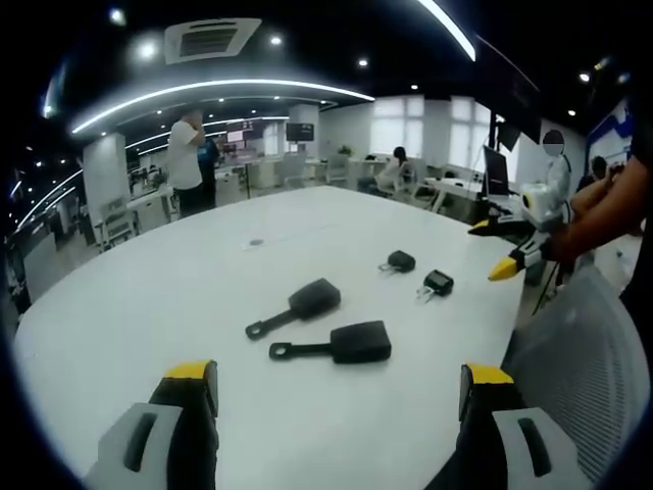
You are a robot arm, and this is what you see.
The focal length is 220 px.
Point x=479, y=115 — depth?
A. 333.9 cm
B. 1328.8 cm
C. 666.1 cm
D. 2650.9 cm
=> A. 333.9 cm
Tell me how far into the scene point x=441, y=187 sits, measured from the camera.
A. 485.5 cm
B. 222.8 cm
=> B. 222.8 cm
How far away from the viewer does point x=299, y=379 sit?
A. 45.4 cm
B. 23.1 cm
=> B. 23.1 cm
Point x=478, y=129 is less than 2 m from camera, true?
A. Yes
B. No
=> B. No
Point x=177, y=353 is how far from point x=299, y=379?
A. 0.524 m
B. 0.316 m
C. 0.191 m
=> C. 0.191 m
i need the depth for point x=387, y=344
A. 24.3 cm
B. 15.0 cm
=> A. 24.3 cm
